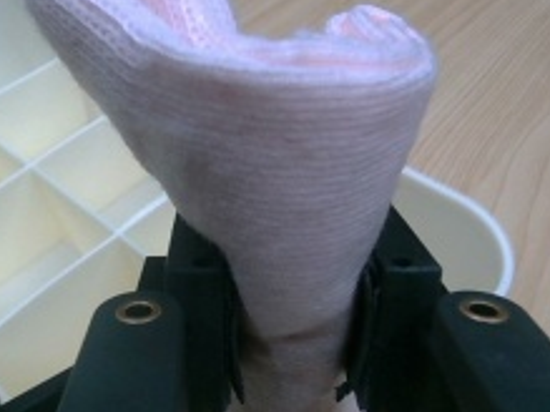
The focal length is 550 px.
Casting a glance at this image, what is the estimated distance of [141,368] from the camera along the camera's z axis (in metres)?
0.062

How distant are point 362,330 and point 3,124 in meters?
0.232

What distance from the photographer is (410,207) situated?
0.182 meters

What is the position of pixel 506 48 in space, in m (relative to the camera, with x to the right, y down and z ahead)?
(0.149, -0.101, 0.369)

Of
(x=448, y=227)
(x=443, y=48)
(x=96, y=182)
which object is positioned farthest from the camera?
(x=443, y=48)

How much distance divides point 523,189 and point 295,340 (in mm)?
233

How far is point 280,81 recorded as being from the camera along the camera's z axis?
62 mm

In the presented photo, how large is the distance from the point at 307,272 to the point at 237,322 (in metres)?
0.017

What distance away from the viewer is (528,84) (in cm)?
34.4

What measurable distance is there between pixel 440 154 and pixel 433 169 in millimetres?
13

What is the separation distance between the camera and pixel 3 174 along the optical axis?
244mm

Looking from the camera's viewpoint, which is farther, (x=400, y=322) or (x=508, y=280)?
(x=508, y=280)

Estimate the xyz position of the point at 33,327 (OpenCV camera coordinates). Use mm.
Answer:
(-82, 41, 178)

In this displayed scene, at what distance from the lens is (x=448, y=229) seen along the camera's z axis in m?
0.175

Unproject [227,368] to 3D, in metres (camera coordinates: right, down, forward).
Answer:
(-0.008, 0.025, 0.084)

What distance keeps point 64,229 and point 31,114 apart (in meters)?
0.069

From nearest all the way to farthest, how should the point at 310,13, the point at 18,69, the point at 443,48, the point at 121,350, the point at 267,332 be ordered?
the point at 121,350
the point at 267,332
the point at 18,69
the point at 443,48
the point at 310,13

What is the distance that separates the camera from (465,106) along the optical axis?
1.079 ft

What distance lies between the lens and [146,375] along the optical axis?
6.1 cm

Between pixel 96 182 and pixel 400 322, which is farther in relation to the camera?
pixel 96 182

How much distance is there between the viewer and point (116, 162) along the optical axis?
257mm

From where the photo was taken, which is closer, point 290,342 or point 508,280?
point 290,342
